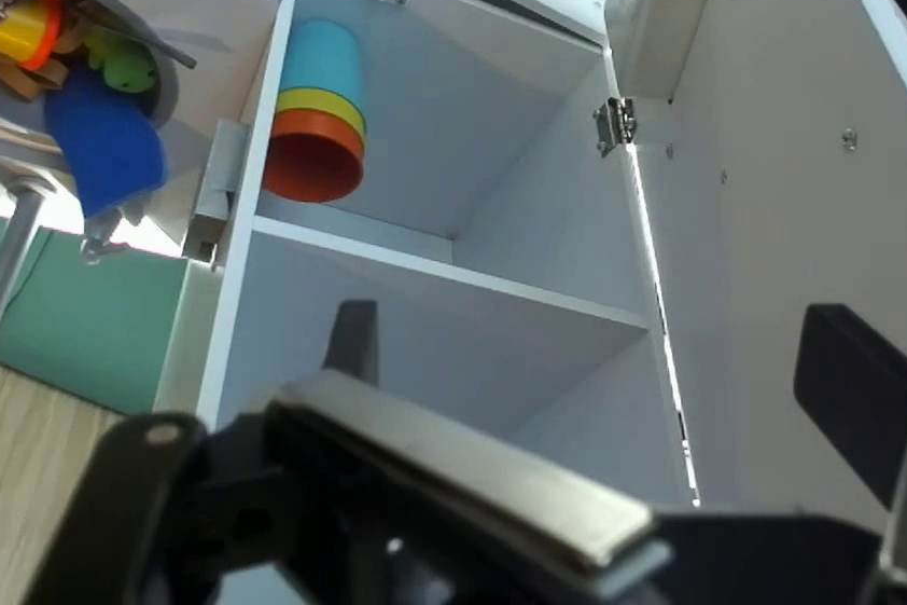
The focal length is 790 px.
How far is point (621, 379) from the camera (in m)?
0.480
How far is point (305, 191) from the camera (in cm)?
56.5
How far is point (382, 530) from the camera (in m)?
0.088
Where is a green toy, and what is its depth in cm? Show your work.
Location: (121, 58)
Edge pixels: (86, 47), (156, 78)
Size in pixels = sqrt((156 - 86)^2 + (78 - 47)^2) = 77 px
Physical size: about 5.2 cm
Distance from the camera = focal length * physical size / size in pixels = 790 * 5.2 / 77 = 53.4 cm
